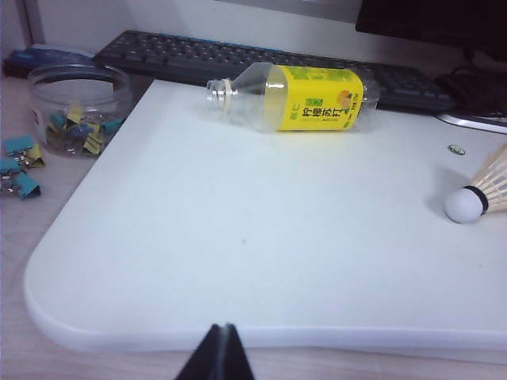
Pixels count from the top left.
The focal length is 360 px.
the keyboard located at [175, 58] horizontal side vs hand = Left.
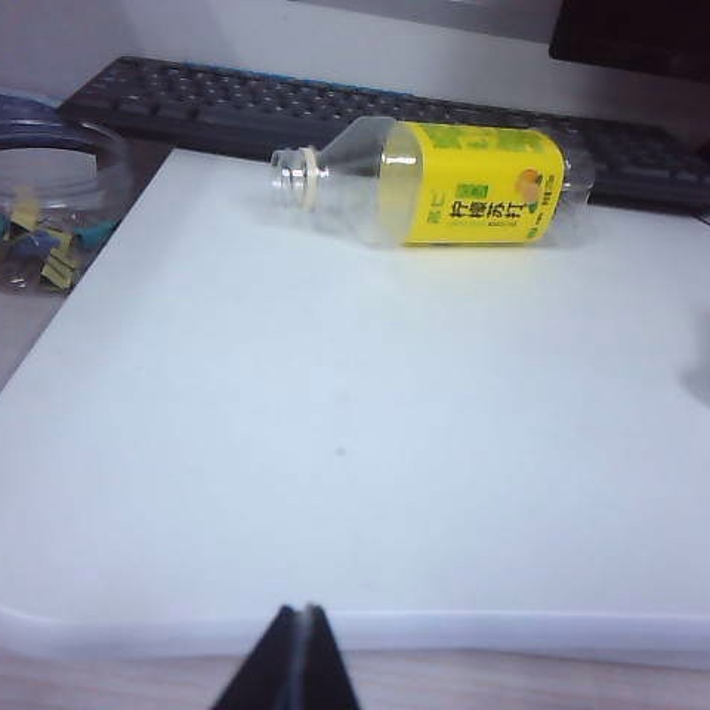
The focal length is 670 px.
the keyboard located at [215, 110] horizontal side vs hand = Left.
